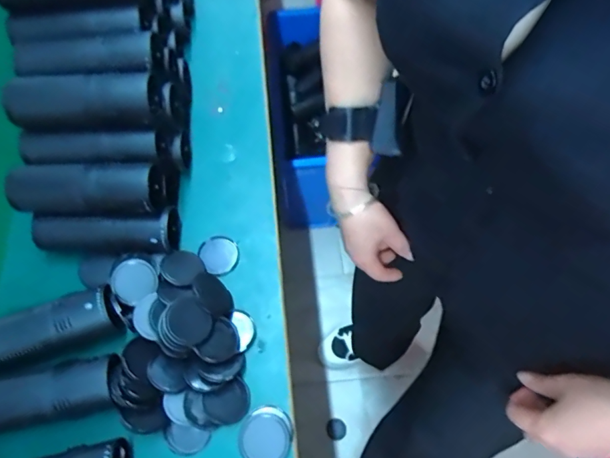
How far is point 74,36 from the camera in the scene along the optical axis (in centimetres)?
48.3

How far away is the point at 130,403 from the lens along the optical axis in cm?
41.6

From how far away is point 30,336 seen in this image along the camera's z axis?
0.44 m

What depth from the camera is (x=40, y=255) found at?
1.690ft

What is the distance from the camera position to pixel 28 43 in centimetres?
47.1

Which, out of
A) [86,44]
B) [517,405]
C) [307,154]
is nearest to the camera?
[517,405]

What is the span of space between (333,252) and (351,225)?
0.86 meters

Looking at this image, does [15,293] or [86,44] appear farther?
[15,293]

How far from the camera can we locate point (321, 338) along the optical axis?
3.992 feet

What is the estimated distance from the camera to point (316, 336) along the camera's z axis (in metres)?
1.22

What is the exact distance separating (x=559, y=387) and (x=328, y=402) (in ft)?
2.74

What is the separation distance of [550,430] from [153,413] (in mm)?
368

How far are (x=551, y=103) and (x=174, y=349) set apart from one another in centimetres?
39.8

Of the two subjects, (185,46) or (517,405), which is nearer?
(517,405)

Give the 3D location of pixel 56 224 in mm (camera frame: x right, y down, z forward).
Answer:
(-295, -6, 489)

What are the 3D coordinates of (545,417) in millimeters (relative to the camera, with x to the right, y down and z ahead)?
(209, 164, 389)

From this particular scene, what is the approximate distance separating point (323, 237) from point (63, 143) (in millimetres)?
936

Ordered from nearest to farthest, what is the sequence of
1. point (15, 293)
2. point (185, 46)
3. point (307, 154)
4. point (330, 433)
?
1. point (15, 293)
2. point (185, 46)
3. point (330, 433)
4. point (307, 154)

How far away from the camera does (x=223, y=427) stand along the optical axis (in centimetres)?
43.7

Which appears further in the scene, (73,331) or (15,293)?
(15,293)

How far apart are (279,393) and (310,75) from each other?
111.5 cm

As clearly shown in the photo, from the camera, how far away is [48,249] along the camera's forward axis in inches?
20.14

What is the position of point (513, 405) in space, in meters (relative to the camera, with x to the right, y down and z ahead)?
(0.200, 0.169, 0.425)
